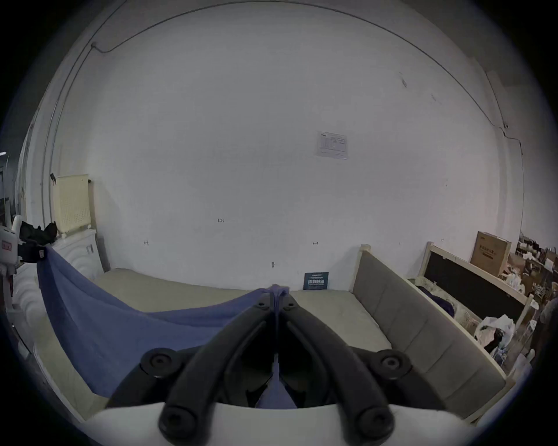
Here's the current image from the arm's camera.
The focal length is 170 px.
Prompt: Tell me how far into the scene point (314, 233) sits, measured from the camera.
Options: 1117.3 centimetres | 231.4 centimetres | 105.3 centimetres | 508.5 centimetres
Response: 105.3 centimetres

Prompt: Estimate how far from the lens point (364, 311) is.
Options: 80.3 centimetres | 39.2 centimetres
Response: 80.3 centimetres

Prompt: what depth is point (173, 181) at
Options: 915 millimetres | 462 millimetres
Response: 915 millimetres

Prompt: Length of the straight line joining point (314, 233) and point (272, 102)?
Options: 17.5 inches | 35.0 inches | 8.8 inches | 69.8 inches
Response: 35.0 inches

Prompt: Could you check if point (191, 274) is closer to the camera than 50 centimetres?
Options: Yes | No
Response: No

